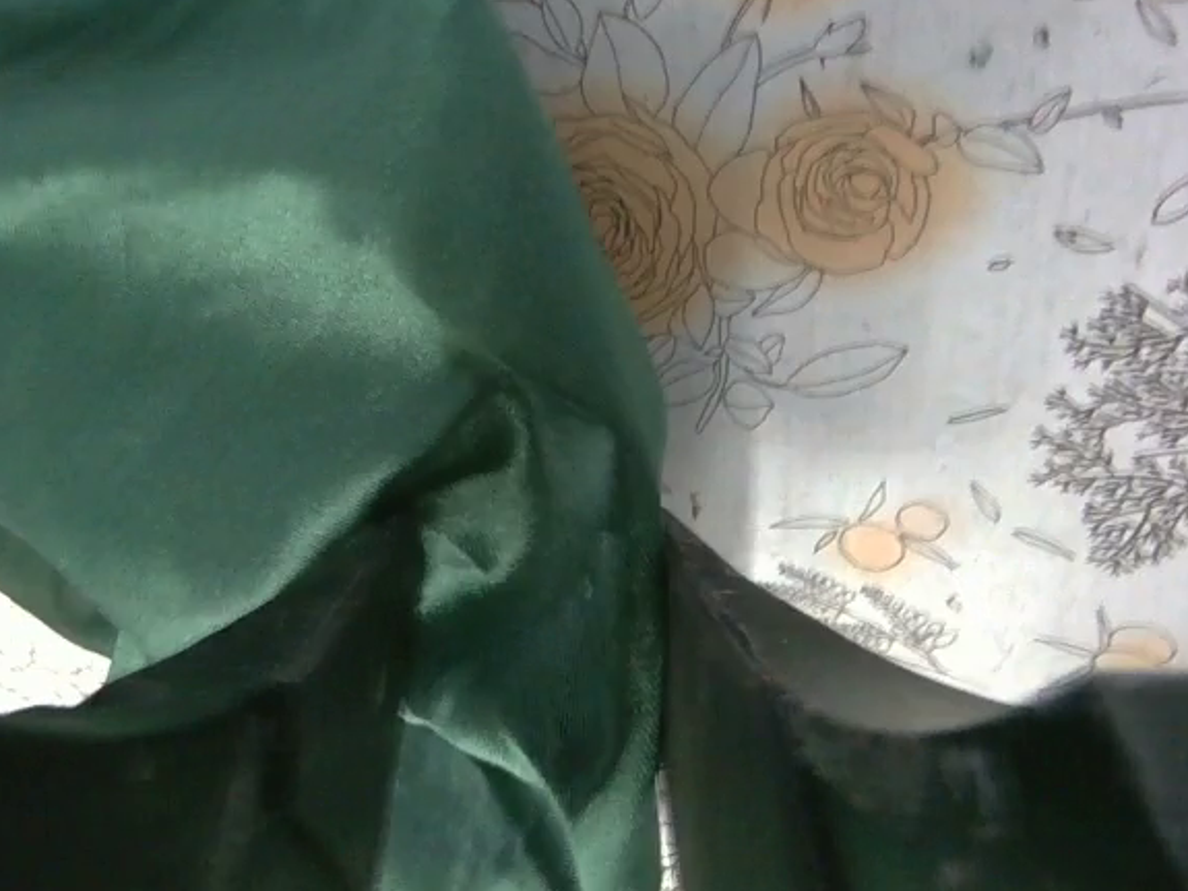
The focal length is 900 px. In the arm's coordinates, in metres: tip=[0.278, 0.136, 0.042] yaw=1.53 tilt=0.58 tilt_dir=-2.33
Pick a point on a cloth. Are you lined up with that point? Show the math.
Cloth: at (166, 304)
Where the gripper would land: (526, 527)
Error right in the image: about -0.052 m
Error up in the image: about 0.038 m
Image right, in the arm's axes = (cos(yaw), sin(yaw)) = (cos(1.53), sin(1.53)) = (0.041, 0.999)
Image up, in the arm's axes = (-sin(yaw), cos(yaw)) = (-0.999, 0.041)
Move = error right * image right + error up * image up = -0.052 * (0.041, 0.999) + 0.038 * (-0.999, 0.041) = (-0.040, -0.050) m
Target = tip + move = (0.278, 0.136) + (-0.040, -0.050) = (0.238, 0.086) m
Length of the move = sqrt((-0.040)^2 + (-0.050)^2) = 0.064 m
Lined up (within 0.02 m)? 0.064 >= 0.02, so no
